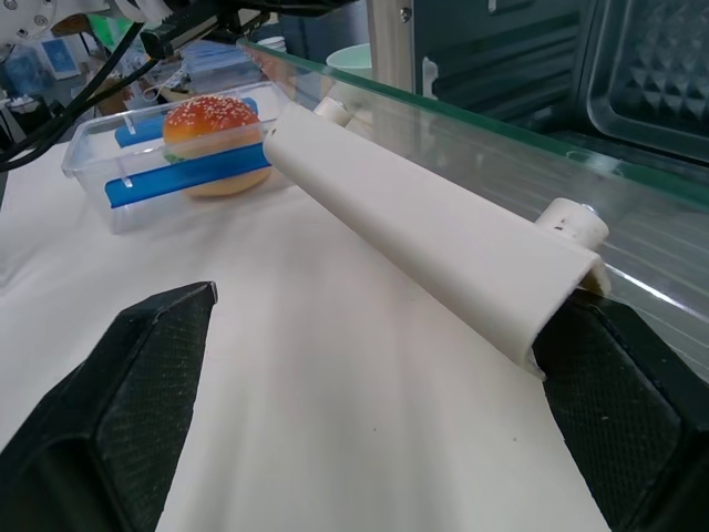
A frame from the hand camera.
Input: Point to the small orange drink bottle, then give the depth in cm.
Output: I can't answer that: there isn't a small orange drink bottle in the photo.
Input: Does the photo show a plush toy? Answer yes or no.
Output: no
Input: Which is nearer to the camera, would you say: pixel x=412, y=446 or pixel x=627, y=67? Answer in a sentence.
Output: Pixel x=412, y=446 is closest.
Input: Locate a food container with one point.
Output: x=166, y=154
